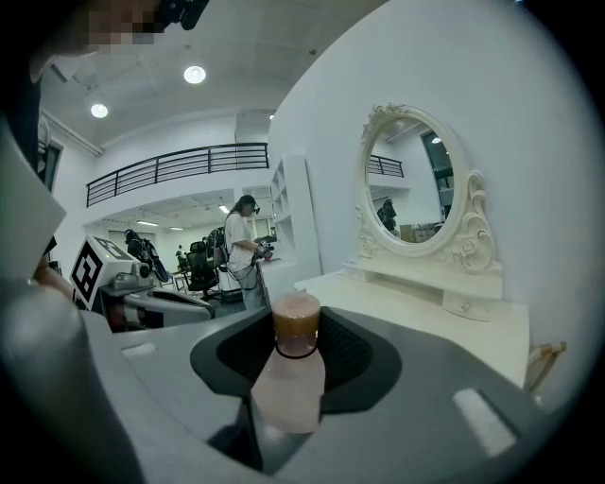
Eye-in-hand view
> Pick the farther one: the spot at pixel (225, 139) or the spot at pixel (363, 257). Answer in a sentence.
Seen from the camera, of the spot at pixel (225, 139) and the spot at pixel (363, 257) the further one is the spot at pixel (225, 139).
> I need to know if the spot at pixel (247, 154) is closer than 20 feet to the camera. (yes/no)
yes
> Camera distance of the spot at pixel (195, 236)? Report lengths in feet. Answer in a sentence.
The spot at pixel (195, 236) appears at a camera distance of 12.6 feet.
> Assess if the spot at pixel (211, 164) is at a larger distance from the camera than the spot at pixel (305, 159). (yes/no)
yes
